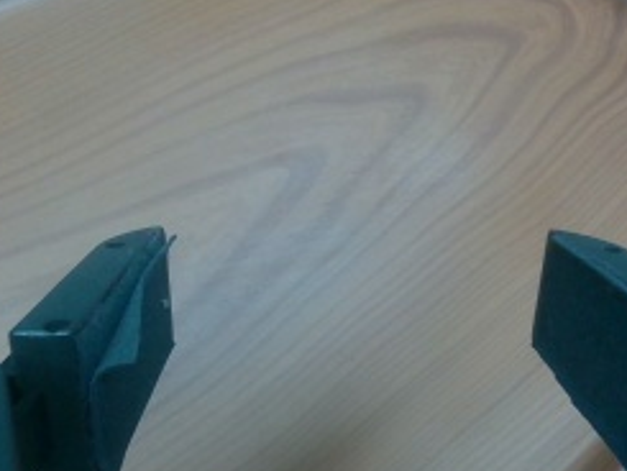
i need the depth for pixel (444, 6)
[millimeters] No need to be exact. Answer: 238
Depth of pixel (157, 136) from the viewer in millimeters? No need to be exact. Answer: 188
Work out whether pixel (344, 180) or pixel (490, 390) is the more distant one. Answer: pixel (344, 180)
